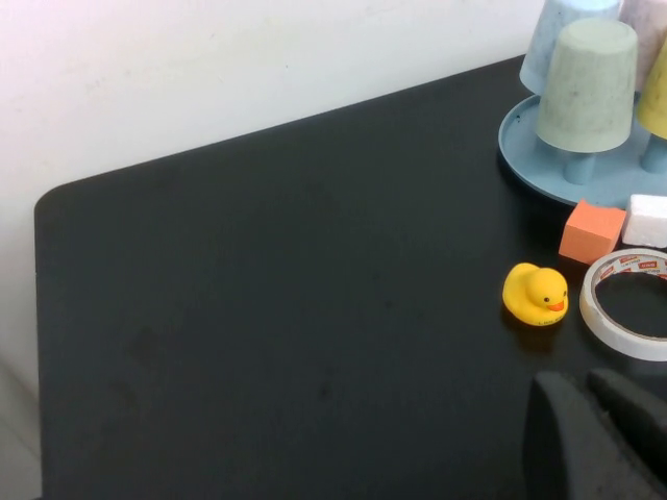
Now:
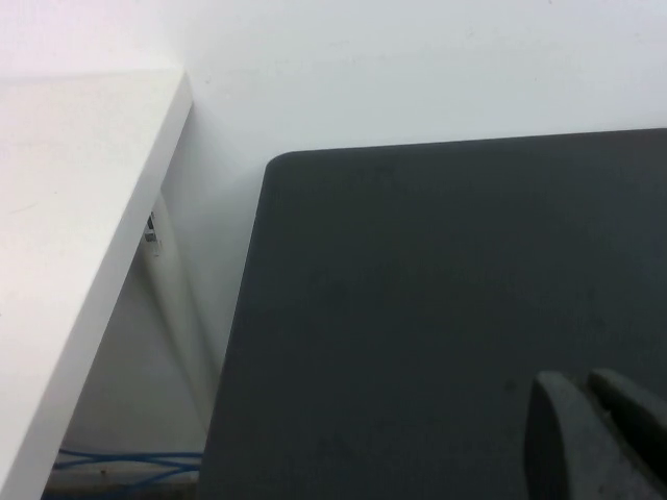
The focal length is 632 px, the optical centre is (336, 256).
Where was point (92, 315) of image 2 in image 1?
out of view
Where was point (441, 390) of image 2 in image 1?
[266, 419]
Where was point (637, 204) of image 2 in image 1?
[404, 176]
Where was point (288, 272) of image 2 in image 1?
[88, 333]
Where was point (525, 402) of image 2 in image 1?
[342, 407]
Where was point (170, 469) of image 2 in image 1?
out of view
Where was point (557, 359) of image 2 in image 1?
[362, 356]
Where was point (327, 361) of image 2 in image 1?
[151, 423]
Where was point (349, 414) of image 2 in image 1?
[184, 473]
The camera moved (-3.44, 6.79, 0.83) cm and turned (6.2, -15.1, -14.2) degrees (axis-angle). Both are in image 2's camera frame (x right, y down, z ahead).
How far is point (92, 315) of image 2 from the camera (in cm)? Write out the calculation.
In image 1: out of view, so can't triangulate
Depth ~ 39.1 cm
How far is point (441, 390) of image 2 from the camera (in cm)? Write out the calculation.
In image 1: (266, 419)
Lens distortion: small
Without the rotation = (266, 419) rotated by (-6.2, 15.1, 14.2) degrees = (384, 491)
Shift in y = 491 - 390 = 101 px
Pixels from centre = 491 - 256 = 235 px
Depth = (focal length * move down - pixels from centre * move ahead) / shift = (632 * 6.79 - 235 * 0.83) / 101 = (4291.28 - 195.05) / 101 = 4096.23 / 101 = 40.6 cm
